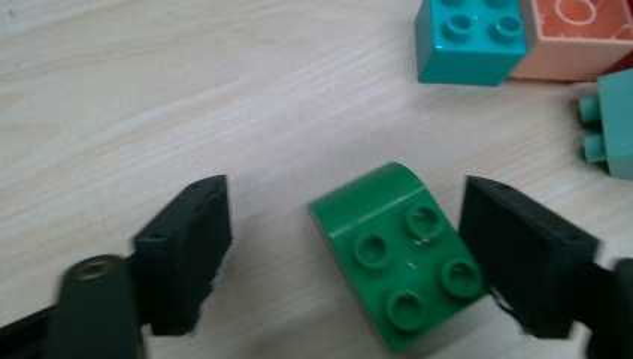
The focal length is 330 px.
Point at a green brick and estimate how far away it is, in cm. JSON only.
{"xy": [396, 255], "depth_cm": 8.4}
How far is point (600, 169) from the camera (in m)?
0.114
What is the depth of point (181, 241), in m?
0.065
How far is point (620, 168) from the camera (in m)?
0.107
